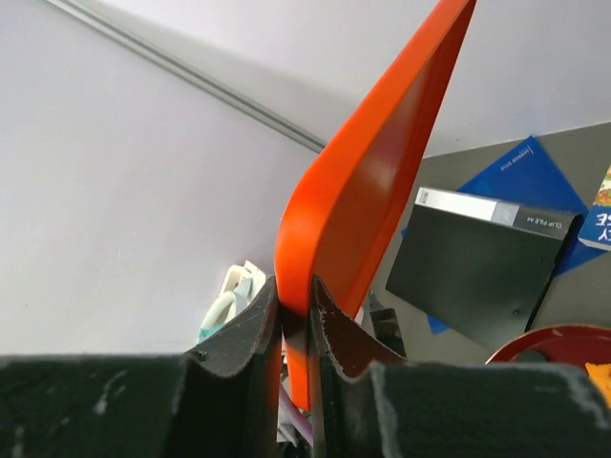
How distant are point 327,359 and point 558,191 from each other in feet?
2.152

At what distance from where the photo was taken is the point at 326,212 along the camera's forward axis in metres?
0.102

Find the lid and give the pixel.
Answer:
(382, 162)

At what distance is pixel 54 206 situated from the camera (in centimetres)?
73.9

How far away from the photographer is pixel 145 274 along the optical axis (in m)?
0.824

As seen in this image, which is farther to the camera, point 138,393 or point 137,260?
point 137,260

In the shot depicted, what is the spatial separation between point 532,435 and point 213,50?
32.63 inches

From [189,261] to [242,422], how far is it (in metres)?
0.854

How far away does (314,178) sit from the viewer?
0.107 m

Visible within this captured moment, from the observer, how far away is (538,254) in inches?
22.27

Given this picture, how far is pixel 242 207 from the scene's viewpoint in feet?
3.026

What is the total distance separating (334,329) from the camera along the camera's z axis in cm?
9.1

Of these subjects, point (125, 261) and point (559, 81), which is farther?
point (125, 261)

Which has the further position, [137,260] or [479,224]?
[137,260]

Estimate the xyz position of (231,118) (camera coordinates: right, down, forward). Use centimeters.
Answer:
(-17.8, -27.3, 89.8)

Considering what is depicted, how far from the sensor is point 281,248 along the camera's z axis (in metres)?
0.107

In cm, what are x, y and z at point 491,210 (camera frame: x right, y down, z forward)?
(32.5, -3.8, 65.0)

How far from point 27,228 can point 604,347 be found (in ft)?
3.160
